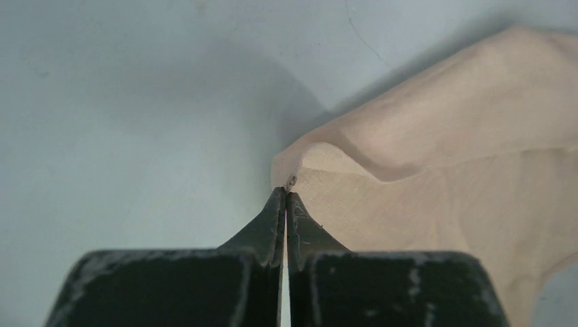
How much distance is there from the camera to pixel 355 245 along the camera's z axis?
25.6cm

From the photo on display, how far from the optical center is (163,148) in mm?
181

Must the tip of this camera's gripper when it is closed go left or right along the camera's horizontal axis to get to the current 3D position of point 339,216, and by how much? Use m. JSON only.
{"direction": "right", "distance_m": 0.042}

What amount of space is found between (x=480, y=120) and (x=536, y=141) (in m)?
0.093

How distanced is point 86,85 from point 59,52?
0.063ft

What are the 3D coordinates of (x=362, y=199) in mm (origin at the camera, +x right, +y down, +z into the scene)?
(61, 29, 249)

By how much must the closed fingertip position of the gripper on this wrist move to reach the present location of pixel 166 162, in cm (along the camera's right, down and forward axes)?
(-7.6, -1.9, 3.4)

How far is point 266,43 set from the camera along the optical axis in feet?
0.638

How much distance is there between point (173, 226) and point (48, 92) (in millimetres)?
102

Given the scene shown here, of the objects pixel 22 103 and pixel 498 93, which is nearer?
pixel 22 103

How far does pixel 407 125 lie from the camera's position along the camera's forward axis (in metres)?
0.240

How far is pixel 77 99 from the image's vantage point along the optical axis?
0.160 m

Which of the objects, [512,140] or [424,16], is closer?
[424,16]

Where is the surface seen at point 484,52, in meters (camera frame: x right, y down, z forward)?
(0.165, -0.096, 0.247)

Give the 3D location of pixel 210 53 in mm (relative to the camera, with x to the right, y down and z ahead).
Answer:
(-50, -69, 182)

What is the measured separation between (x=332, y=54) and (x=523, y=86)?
0.198 metres

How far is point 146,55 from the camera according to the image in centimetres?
16.9

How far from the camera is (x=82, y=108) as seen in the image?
161 millimetres

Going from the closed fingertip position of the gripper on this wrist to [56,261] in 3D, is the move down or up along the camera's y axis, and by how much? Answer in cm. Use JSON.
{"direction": "down", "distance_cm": 3.9}

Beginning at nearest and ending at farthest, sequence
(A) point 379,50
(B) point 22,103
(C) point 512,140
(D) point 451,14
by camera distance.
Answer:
(B) point 22,103
(A) point 379,50
(D) point 451,14
(C) point 512,140

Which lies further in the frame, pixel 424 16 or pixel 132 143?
pixel 424 16

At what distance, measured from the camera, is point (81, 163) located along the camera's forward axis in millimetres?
166

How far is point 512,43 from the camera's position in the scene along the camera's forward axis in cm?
25.4

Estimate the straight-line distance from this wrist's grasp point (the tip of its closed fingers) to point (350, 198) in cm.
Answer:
10.8

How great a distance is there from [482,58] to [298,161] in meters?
0.184

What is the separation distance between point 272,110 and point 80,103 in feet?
0.372

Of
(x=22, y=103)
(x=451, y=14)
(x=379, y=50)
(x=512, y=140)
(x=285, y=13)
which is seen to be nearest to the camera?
(x=22, y=103)
